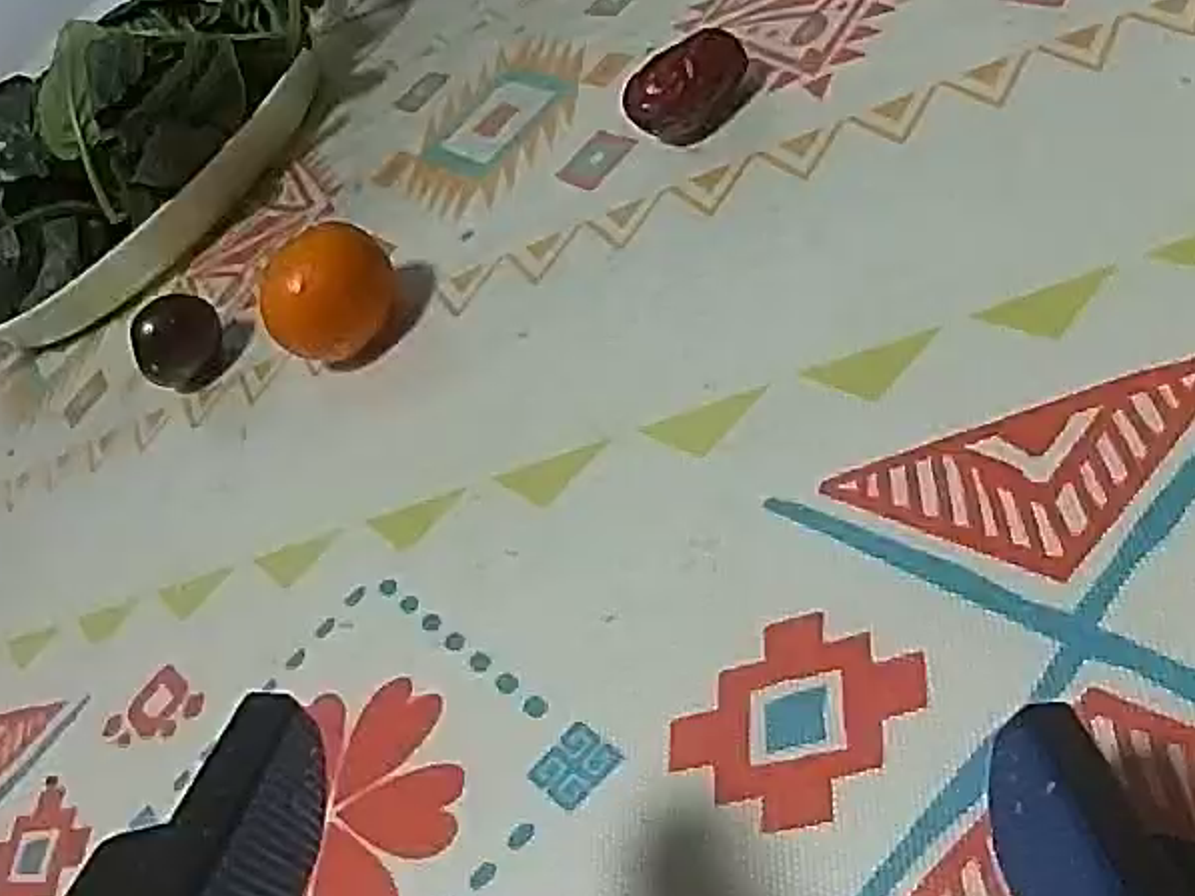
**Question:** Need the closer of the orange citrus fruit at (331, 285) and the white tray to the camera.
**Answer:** orange citrus fruit

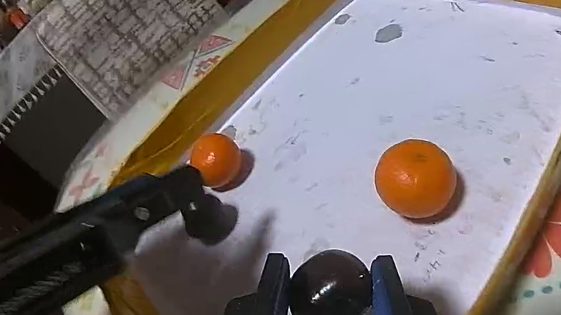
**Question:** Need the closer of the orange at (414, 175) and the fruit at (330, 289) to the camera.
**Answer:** fruit

